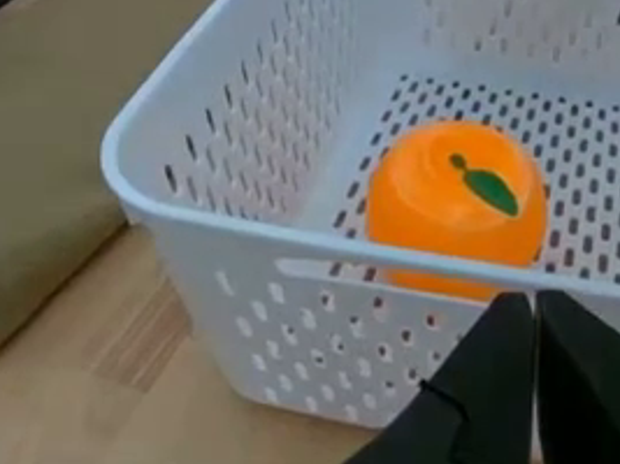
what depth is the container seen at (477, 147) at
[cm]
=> Approx. 20.4 cm.
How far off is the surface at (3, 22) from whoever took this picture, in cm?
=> Approx. 34.6 cm.
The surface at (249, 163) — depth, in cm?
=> Approx. 22.4 cm.
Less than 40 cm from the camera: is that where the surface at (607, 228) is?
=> Yes.
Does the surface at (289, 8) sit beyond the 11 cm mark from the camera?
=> Yes.
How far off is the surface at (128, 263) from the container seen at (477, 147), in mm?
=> Approx. 117 mm.
